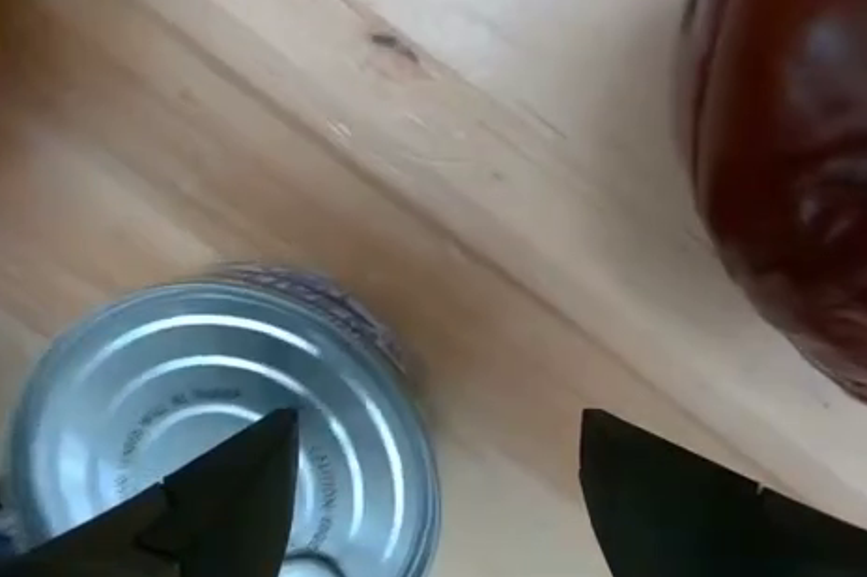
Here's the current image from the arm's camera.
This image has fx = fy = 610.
Prompt: To widen the gripper's gap from the upright silver can at 116,428, is a move to the left or to the right needed?
Response: right

Prompt: Against the dark red fruit at 849,197, is the upright silver can at 116,428 down or up in the picture?
Response: down

Prompt: Determine whether the dark red fruit at 849,197 lies to the left or right of the gripper fingers in image coordinates.
Response: right

